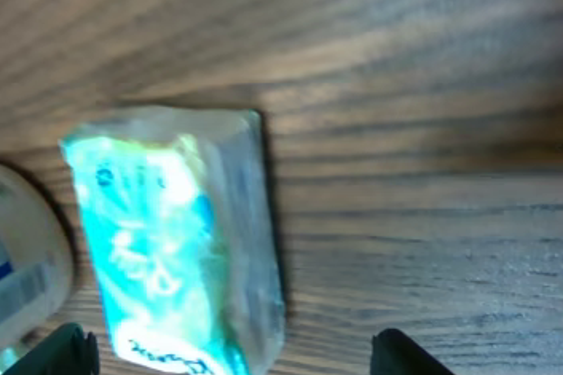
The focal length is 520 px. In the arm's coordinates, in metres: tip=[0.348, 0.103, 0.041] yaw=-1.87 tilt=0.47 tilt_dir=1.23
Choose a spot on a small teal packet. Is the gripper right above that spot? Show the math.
Small teal packet: at (177, 254)
Spot straight below the gripper: (331, 228)
Error right in the image: about -0.028 m
Error up in the image: about 0.000 m
Image right, in the arm's axes = (cos(yaw), sin(yaw)) = (cos(-1.87), sin(-1.87)) = (-0.295, -0.956)
Image up, in the arm's axes = (-sin(yaw), cos(yaw)) = (0.956, -0.295)
Move = error right * image right + error up * image up = -0.028 * (-0.295, -0.956) + 0.000 * (0.956, -0.295) = (0.008, 0.027) m
New position = tip + move = (0.348, 0.103) + (0.008, 0.027) = (0.356, 0.130) m
Length of the move = sqrt(0.008^2 + 0.027^2) = 0.028 m
Lined up (within 0.02 m)? 0.028 >= 0.02, so no
